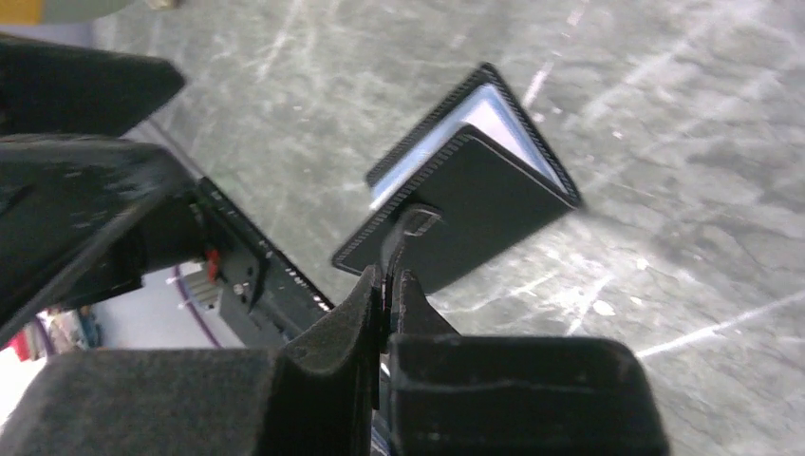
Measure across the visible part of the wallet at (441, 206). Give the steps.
Real size ≈ 8.4 cm
Endpoints: (398, 143), (481, 264)
Size in pixels = √((481 - 398)² + (264 - 143)²) = 147 px
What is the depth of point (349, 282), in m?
0.303
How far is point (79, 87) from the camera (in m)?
0.165
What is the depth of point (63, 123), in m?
0.169
